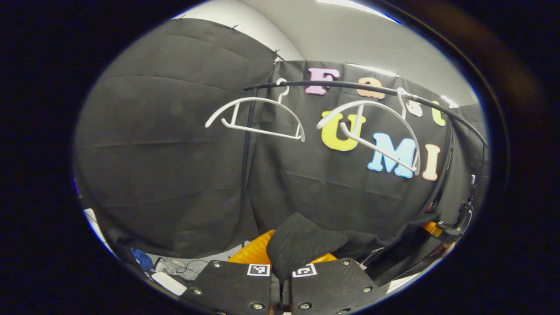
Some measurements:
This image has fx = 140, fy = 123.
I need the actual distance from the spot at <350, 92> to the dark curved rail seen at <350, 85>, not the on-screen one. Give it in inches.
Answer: Measured in 3D, the distance from the spot at <350, 92> to the dark curved rail seen at <350, 85> is 32.5 in.
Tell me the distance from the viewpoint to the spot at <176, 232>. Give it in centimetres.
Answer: From the lens, the spot at <176, 232> is about 63.9 cm away.
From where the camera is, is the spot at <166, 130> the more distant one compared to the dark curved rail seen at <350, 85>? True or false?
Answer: True.
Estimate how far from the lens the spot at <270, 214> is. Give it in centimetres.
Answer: The range from the camera to the spot at <270, 214> is 120.4 cm.
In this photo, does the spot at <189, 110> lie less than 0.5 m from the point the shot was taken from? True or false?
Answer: False.
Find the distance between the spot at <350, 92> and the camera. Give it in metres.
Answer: The spot at <350, 92> sits 0.885 m from the camera.
